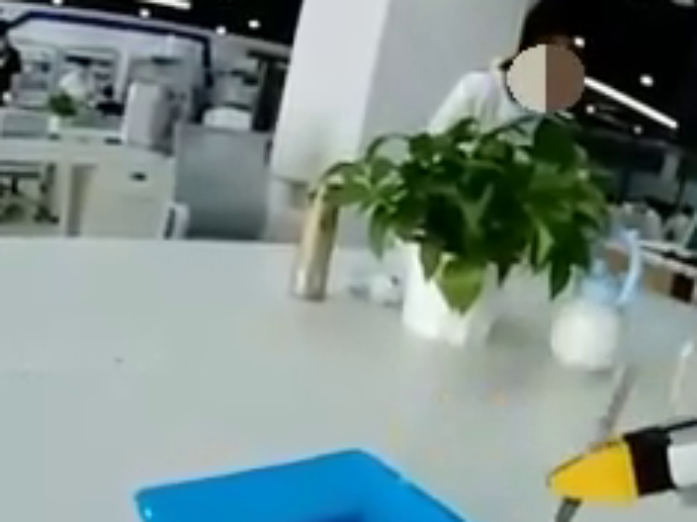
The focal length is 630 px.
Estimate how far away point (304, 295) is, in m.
0.979
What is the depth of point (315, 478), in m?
0.404
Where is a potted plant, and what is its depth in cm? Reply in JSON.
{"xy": [479, 203], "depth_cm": 75.3}
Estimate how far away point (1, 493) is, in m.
0.352
